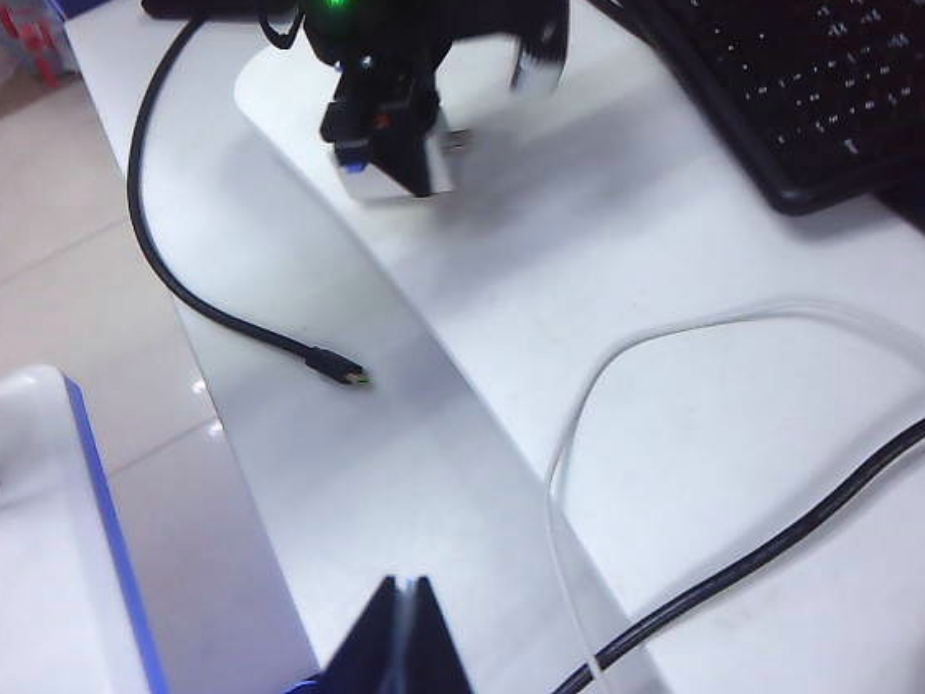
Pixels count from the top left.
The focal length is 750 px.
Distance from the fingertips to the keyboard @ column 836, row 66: 41.4 centimetres.
